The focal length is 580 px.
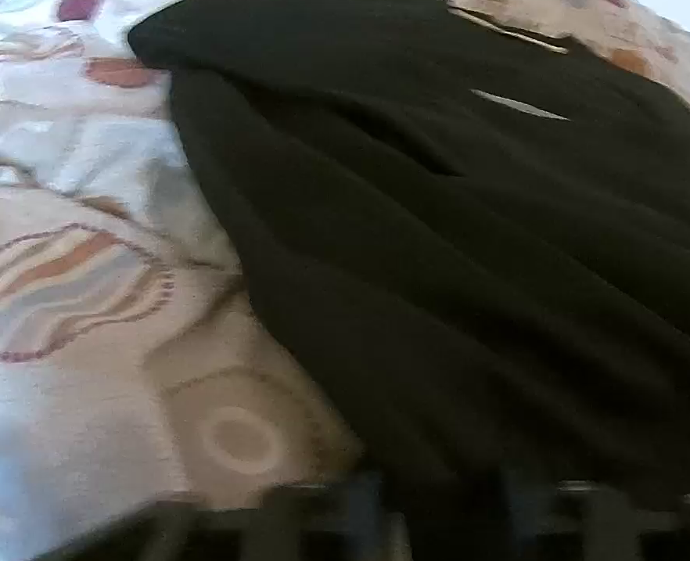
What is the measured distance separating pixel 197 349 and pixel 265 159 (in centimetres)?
7.6

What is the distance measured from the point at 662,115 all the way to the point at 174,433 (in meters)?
0.531

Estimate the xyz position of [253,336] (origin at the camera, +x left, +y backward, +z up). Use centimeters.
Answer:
(3.2, -19.9, -1.9)

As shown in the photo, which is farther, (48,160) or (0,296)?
(48,160)

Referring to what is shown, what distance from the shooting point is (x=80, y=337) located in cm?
18.6

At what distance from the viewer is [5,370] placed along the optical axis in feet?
0.572

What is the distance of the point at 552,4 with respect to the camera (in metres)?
0.624

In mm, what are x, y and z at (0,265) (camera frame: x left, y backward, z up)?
(137, -202, 8)

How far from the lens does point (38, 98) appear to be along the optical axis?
0.892 ft

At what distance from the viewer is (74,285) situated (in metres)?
0.203

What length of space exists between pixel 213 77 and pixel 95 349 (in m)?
0.162

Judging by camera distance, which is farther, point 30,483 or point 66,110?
point 66,110

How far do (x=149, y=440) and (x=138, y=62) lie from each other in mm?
246

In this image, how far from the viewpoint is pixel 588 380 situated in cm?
18.6

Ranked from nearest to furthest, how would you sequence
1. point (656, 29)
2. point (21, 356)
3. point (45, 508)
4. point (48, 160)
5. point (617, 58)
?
point (45, 508)
point (21, 356)
point (48, 160)
point (617, 58)
point (656, 29)

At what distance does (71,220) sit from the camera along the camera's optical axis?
0.231 metres

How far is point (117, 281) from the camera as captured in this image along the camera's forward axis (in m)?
0.211
